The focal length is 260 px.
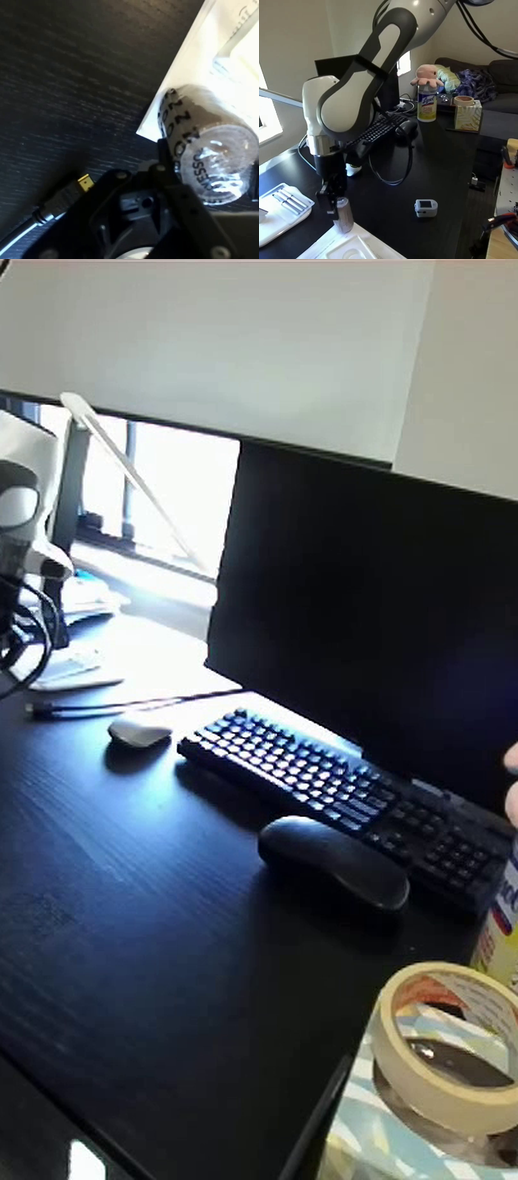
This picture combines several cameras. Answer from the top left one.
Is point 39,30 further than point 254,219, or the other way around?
point 39,30

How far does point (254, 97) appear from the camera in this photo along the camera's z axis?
0.718ft

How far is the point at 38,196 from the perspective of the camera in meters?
0.21

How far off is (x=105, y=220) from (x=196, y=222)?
3.3 centimetres

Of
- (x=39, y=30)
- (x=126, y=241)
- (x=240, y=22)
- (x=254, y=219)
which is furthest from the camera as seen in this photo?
(x=126, y=241)

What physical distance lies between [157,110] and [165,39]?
0.176ft

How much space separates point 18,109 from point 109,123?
63mm

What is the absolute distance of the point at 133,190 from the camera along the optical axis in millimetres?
117

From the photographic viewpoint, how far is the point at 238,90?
0.704ft

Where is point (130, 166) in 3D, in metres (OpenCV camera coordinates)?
(0.001, 0.030, 0.218)

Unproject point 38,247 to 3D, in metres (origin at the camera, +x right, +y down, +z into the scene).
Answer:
(-0.027, 0.036, 0.083)

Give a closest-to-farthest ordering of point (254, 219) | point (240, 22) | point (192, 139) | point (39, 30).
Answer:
point (254, 219)
point (192, 139)
point (39, 30)
point (240, 22)

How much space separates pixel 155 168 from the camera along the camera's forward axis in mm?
126

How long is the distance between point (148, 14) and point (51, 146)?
11.9 cm

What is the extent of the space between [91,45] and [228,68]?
0.11 metres

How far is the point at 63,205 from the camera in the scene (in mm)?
202

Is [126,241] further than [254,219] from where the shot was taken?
Yes

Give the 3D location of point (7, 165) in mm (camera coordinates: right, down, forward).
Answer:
(-87, 26, 200)

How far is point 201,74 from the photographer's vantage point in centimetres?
20.5

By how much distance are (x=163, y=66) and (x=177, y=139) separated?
0.259 feet

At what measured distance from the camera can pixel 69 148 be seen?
0.670ft

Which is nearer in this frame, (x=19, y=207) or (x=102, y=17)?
(x=102, y=17)

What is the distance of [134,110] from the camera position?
205 mm
